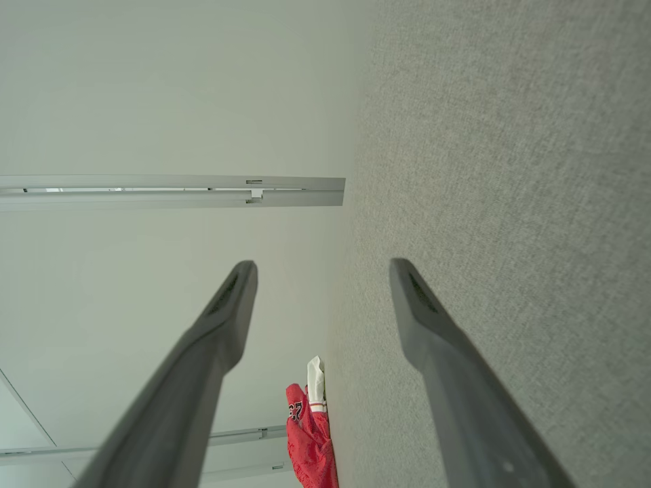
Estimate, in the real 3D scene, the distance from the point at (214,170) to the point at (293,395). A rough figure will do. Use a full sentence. As the crow flies, the point at (214,170) to the point at (293,395) is 50 centimeters.
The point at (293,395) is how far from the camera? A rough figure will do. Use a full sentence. The point at (293,395) lies at roughly 66 centimeters from the camera.
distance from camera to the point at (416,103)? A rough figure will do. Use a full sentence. Relative to the camera, the point at (416,103) sits at a depth of 23 centimeters.
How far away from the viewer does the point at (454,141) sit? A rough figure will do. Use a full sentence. Measured from the camera, the point at (454,141) is 19 centimeters away.
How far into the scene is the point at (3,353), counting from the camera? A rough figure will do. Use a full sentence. As far as I can tell, the point at (3,353) is 90 centimeters from the camera.
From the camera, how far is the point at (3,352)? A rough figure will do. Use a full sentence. The photo places the point at (3,352) at a depth of 90 centimeters.
